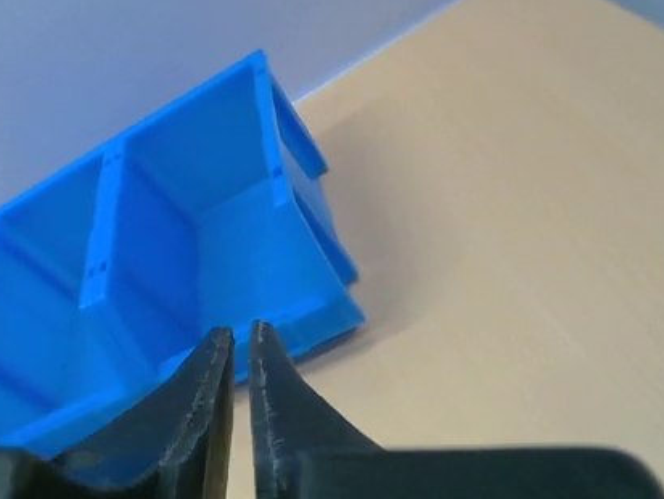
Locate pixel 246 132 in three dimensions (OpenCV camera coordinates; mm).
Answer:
(-76, -104, 563)

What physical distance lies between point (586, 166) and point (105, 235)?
1.101 ft

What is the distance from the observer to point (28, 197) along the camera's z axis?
0.560 m

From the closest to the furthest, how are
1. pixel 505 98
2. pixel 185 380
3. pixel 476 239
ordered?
pixel 185 380 < pixel 476 239 < pixel 505 98

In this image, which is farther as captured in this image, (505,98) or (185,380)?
(505,98)

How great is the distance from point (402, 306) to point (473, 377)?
0.245ft

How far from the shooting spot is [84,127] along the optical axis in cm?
61.7

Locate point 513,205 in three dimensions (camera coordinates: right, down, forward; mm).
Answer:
(122, -30, 447)

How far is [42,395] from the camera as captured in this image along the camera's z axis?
0.517 metres

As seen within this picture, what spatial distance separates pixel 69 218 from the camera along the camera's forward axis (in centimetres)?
58.2

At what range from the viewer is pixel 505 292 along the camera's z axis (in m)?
0.407

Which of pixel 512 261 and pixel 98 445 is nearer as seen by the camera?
pixel 98 445

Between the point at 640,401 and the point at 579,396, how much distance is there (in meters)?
0.028

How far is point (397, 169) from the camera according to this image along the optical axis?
0.525 m

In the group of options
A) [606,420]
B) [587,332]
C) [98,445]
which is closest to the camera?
[98,445]

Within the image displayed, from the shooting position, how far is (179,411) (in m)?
0.095

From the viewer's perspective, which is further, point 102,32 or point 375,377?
point 102,32

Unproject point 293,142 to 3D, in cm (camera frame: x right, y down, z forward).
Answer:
(-3.2, -8.5, 51.0)

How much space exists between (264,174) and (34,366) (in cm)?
26.7

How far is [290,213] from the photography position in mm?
377

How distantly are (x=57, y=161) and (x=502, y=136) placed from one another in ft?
1.423

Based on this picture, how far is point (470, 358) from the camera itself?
15.25 inches

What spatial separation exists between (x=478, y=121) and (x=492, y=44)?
0.327 feet
